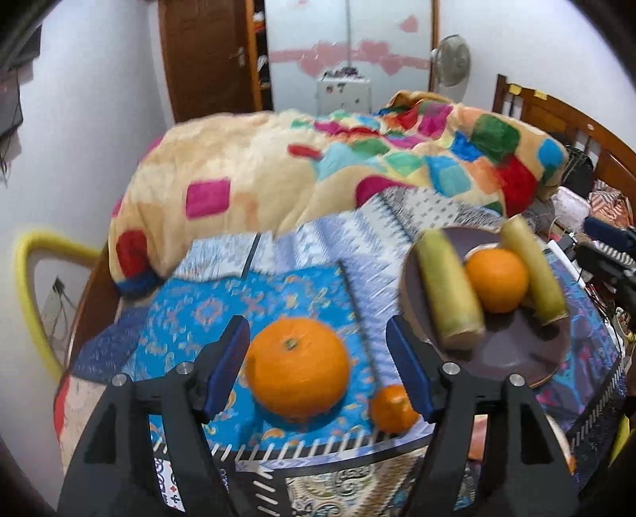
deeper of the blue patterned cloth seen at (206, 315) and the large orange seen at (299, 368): The blue patterned cloth.
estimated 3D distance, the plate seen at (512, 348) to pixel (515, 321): 3.2 centimeters.
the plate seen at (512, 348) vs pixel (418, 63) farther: Pixel (418, 63).
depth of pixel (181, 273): 30.2 centimeters.
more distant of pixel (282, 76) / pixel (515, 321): Pixel (282, 76).
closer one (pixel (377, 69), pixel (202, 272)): Pixel (202, 272).
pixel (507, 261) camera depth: 16.0 centimeters.
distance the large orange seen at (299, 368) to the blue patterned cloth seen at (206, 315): 12.1 centimeters.
